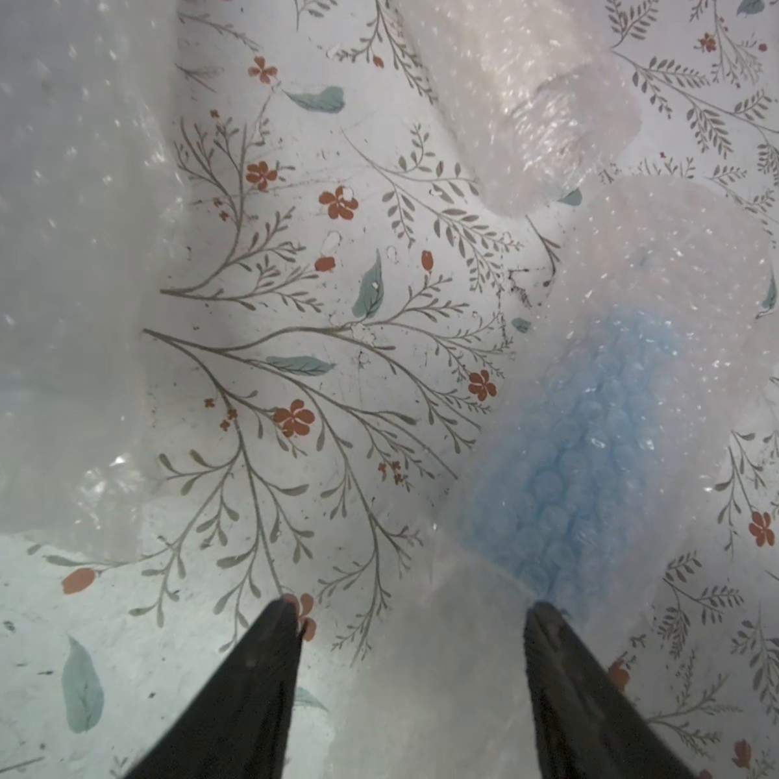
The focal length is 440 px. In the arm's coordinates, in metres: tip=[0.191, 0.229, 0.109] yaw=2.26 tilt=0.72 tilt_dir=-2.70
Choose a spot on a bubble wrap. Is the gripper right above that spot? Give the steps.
Bubble wrap: at (530, 87)
Where the gripper would land: (365, 561)
Gap right in the picture ≈ 0.052 m
Gap up in the picture ≈ 0.173 m
Picture right, in the arm's axes = (cos(yaw), sin(yaw)) = (cos(2.26), sin(2.26)) = (-0.636, 0.772)
Picture up, in the arm's axes = (-sin(yaw), cos(yaw)) = (-0.772, -0.636)
Move = gap right × picture right + gap up × picture up = 0.052 × (-0.636, 0.772) + 0.173 × (-0.772, -0.636) = (-0.167, -0.070) m
New position = tip + move = (0.191, 0.229) + (-0.167, -0.070) = (0.024, 0.159) m
Length of the move = √((-0.167)² + (-0.070)²) = 0.181 m
Lined up (within 0.02 m)? 0.181 ≥ 0.02, so no
